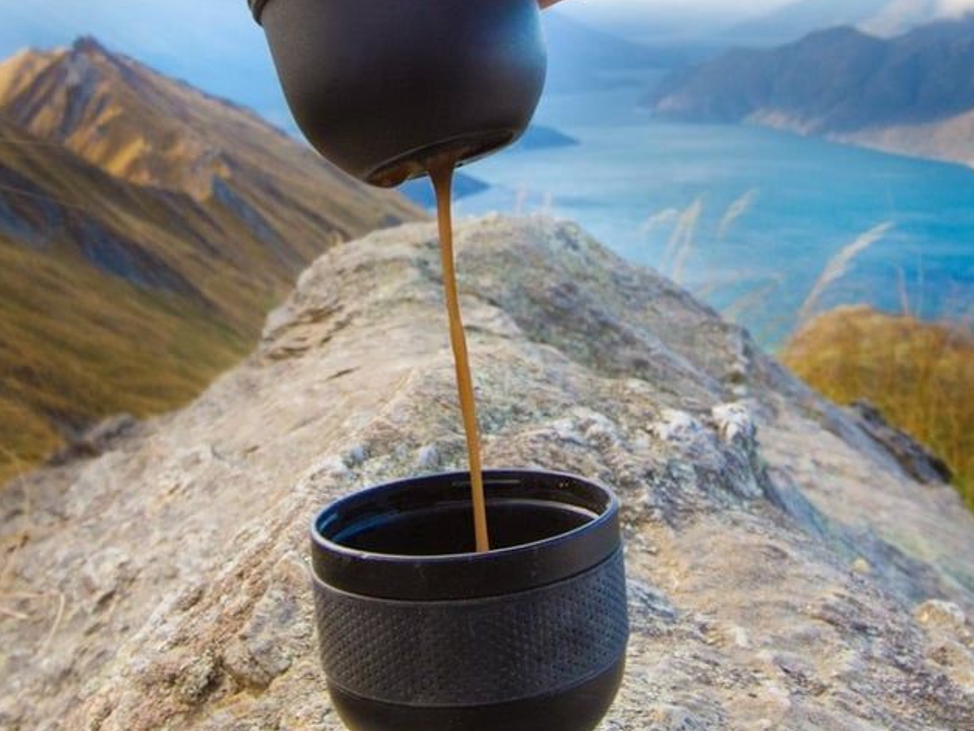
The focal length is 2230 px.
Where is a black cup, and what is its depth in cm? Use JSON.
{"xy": [470, 620], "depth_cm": 43.1}
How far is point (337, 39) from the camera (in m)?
0.504
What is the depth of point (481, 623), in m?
0.431
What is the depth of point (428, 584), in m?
0.444
